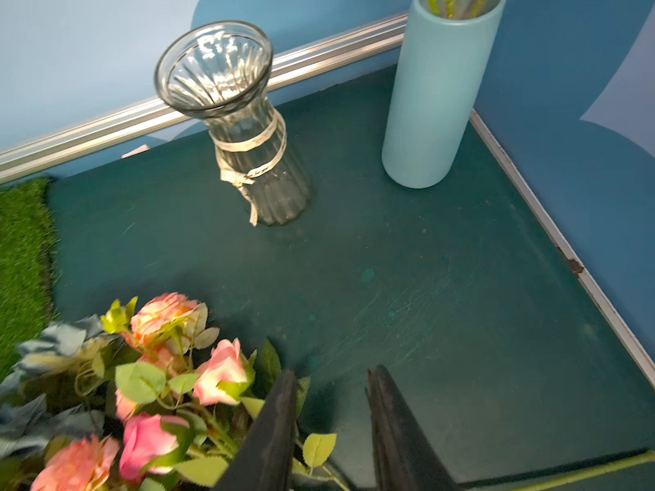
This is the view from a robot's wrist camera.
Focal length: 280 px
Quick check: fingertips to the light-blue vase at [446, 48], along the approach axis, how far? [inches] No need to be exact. about 8 inches
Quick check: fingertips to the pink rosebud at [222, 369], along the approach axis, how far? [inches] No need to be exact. about 5 inches
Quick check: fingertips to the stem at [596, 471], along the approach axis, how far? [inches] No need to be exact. about 3 inches
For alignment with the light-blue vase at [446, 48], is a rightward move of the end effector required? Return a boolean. true
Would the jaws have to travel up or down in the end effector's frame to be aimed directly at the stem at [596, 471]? down
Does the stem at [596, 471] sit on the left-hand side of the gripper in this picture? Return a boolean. false
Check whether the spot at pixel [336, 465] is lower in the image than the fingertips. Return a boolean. true
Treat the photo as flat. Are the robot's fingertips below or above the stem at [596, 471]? above
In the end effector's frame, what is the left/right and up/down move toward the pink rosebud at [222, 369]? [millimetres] 118 millimetres to the left and 164 millimetres down
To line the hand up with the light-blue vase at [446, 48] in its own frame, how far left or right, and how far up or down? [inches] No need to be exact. 4 inches to the right and 4 inches up
